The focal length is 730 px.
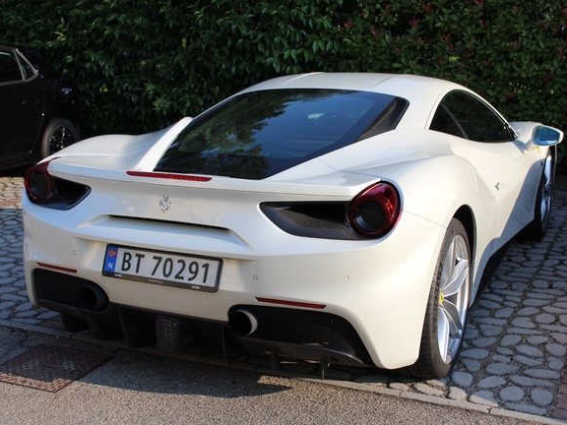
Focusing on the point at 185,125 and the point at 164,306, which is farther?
the point at 185,125

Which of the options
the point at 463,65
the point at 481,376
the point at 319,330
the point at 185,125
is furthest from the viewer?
the point at 463,65

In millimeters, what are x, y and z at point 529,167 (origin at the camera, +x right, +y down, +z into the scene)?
(1694, -309, 5051)

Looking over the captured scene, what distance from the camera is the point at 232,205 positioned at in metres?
2.98

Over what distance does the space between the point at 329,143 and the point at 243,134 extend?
0.51 m

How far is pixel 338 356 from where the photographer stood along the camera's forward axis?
2972mm

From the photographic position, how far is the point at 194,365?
365 cm

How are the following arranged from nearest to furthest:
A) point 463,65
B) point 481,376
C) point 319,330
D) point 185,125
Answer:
1. point 319,330
2. point 481,376
3. point 185,125
4. point 463,65

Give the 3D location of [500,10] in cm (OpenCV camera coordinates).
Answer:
(222, -207, 749)

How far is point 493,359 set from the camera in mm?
3701

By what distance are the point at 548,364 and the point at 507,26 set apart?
4.81 m

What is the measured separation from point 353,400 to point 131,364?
1.16 meters

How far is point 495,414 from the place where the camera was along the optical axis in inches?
122

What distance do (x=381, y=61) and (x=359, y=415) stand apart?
5.63 m

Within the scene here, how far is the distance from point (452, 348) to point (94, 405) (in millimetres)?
1701

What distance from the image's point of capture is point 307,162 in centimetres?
322

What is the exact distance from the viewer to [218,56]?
28.0ft

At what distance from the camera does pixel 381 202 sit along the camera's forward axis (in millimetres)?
2884

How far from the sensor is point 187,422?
3081 millimetres

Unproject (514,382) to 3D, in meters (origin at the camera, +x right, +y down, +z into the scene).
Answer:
(1.08, 0.80, 3.43)

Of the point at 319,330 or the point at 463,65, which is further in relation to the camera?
the point at 463,65

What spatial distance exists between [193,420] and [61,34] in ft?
24.3

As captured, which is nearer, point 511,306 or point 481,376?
point 481,376
